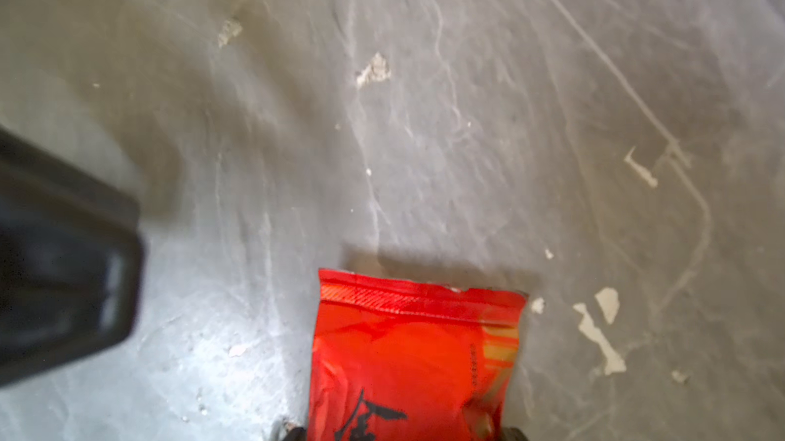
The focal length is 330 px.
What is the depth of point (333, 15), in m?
0.100
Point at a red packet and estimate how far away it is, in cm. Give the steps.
Location: (413, 346)
Endpoints: (310, 409), (499, 426)
Apparent size = √((499 − 310)² + (426 − 409)²) = 190 px
Actual size ≈ 4.9 cm
Depth = focal length × actual size ÷ apparent size = 330 × 4.9 ÷ 190 = 8.5 cm
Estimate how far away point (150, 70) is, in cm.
9.9
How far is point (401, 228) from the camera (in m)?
0.101
